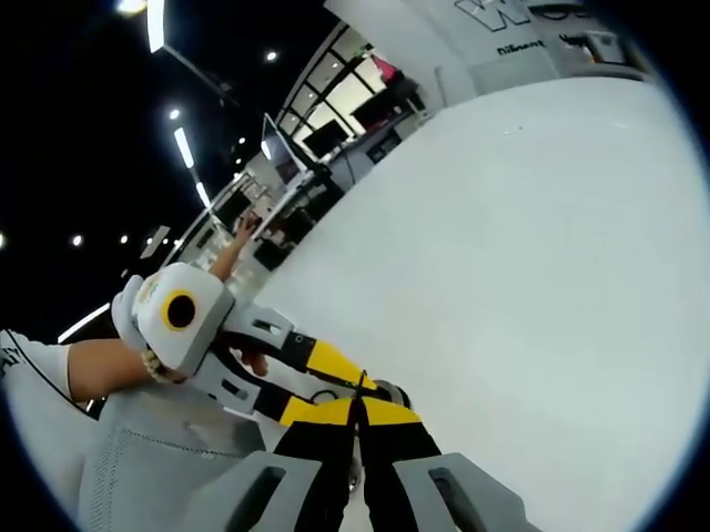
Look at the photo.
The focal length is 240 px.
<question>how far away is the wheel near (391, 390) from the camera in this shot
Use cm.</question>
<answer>13.1</answer>
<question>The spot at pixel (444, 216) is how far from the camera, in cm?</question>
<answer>25.8</answer>
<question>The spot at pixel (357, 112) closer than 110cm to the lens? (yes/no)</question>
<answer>no</answer>
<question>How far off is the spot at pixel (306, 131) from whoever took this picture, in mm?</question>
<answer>3562</answer>
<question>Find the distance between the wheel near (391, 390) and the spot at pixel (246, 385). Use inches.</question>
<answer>3.7</answer>
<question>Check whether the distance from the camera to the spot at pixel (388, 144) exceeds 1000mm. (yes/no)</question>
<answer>yes</answer>
